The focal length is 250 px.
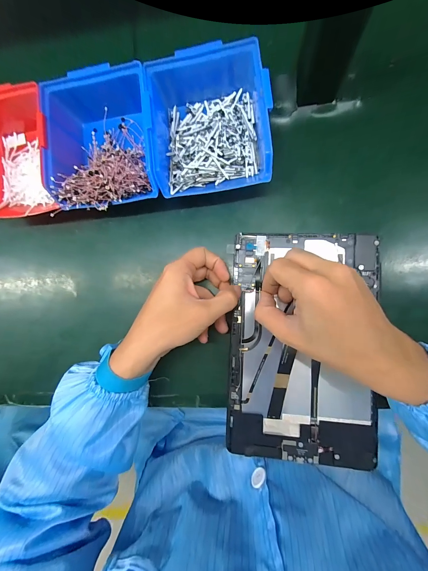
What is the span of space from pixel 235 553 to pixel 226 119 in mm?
433

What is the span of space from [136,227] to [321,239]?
8.81 inches

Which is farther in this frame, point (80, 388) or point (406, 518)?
point (406, 518)

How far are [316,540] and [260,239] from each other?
0.273 metres

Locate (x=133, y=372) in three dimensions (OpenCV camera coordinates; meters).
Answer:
(-0.075, 0.081, 0.237)

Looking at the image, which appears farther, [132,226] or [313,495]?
[132,226]

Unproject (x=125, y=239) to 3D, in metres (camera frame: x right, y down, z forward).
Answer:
(-0.117, -0.060, 0.335)

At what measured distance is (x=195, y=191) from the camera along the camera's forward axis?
299 mm

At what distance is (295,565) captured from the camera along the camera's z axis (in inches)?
7.54

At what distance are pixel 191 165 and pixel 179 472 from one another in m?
0.389

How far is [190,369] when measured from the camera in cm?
31.3

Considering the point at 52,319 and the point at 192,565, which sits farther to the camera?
the point at 52,319

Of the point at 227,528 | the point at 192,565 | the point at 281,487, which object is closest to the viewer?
the point at 192,565

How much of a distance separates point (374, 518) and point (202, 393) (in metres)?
0.198

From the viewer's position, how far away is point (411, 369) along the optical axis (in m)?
0.195

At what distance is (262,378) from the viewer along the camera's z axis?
10.92 inches

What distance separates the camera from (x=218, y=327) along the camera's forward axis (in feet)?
0.911

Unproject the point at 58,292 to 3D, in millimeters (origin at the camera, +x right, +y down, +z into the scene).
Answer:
(-206, 9, 338)

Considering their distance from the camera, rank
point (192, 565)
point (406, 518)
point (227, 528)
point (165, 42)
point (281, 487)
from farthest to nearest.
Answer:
point (165, 42) → point (406, 518) → point (281, 487) → point (227, 528) → point (192, 565)

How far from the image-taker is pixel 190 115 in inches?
12.49

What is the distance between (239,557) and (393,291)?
0.963 feet

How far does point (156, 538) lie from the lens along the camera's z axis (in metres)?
0.238

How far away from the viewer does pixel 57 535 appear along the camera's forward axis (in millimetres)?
243
